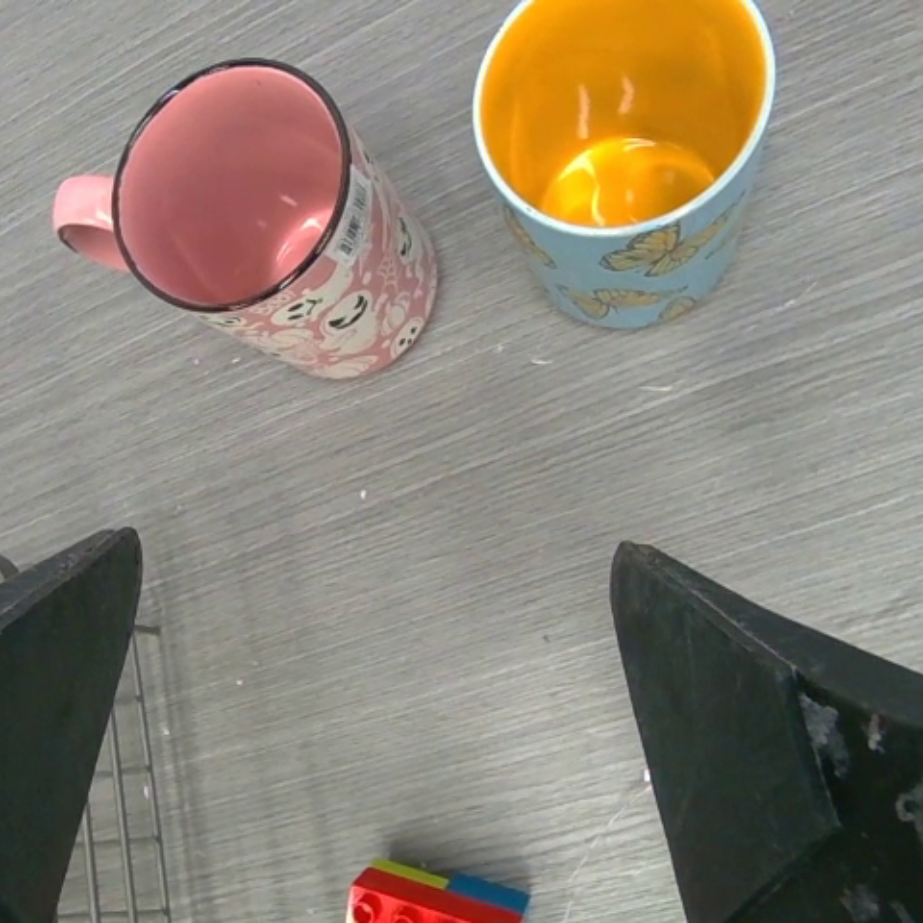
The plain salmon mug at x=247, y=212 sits 9 in from the gripper's fingertips.
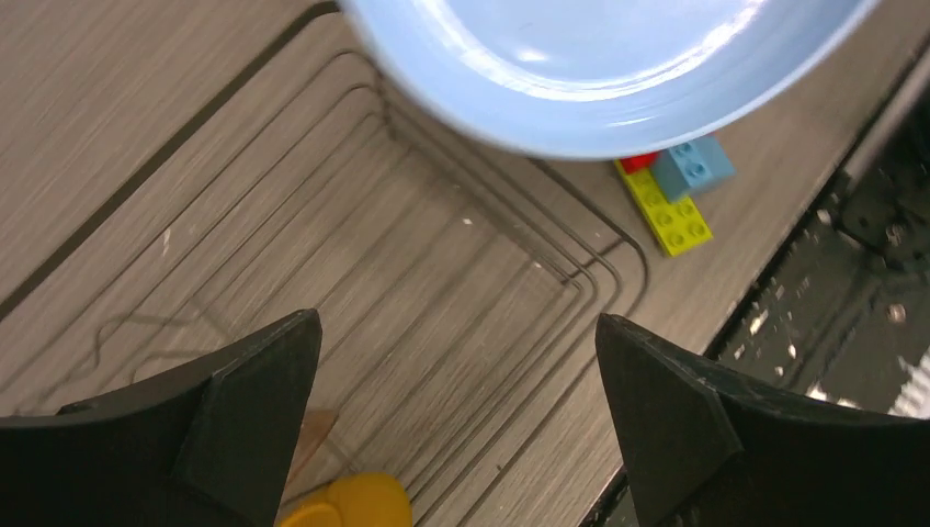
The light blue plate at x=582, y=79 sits 4 in from the gripper's fingertips.
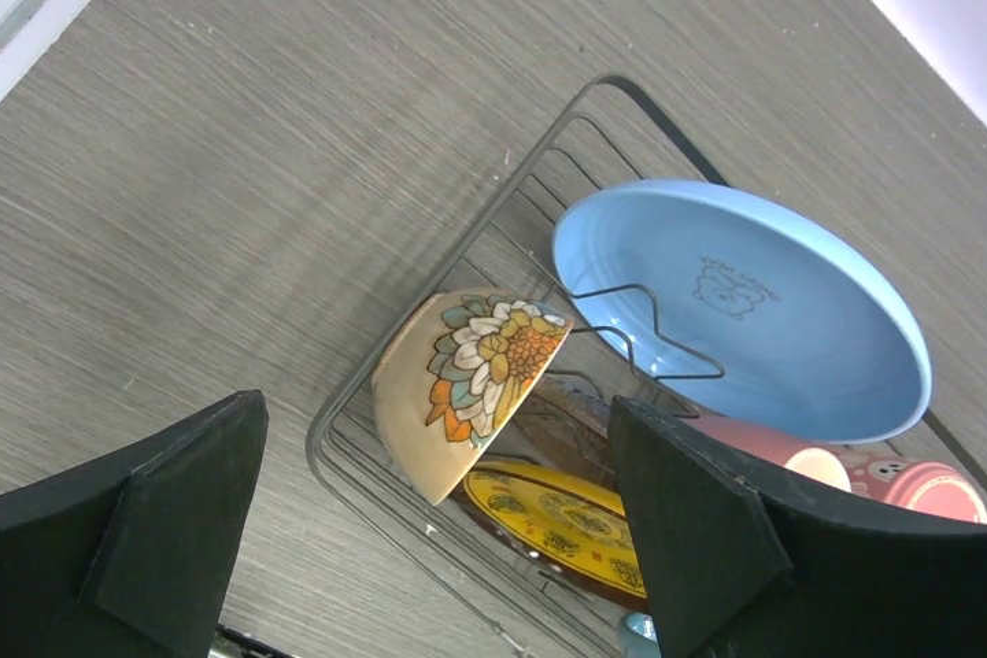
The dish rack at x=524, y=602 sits 11 in from the gripper's fingertips.
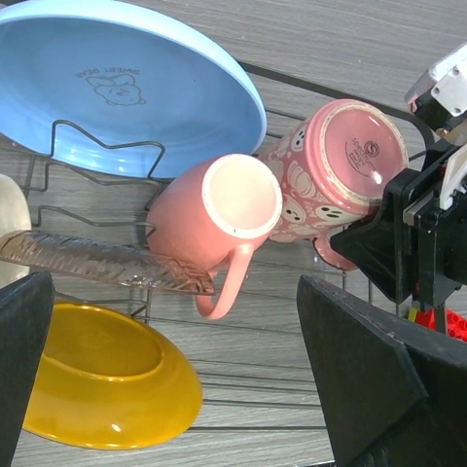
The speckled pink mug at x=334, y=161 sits 7 in from the gripper's fingertips.
